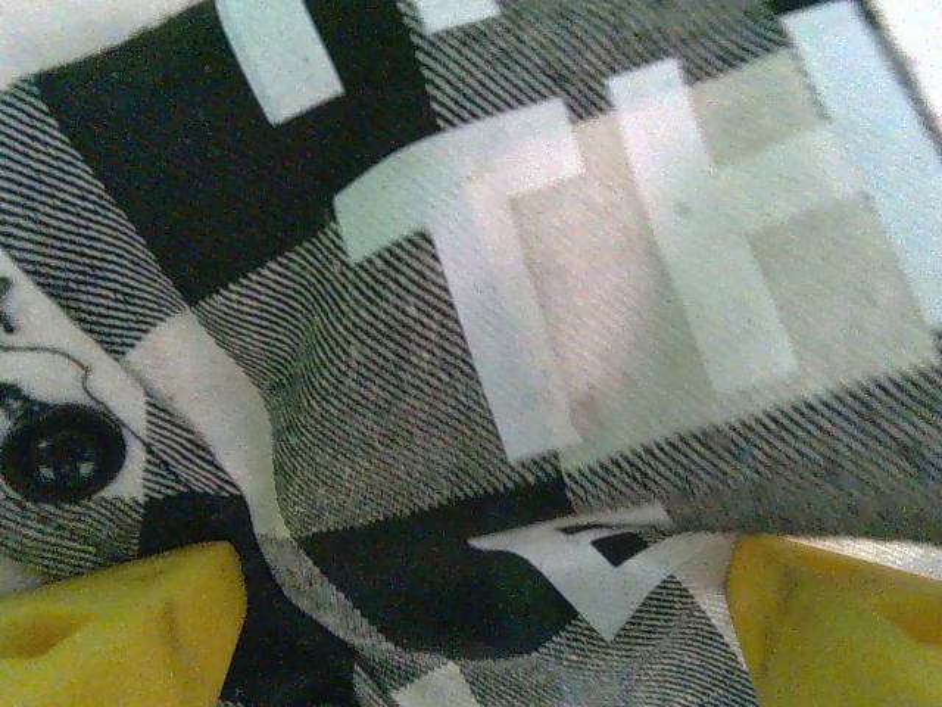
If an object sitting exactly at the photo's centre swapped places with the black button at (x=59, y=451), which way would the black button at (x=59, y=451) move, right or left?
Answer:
Right.
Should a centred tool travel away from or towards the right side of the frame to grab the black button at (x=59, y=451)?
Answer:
Away from.
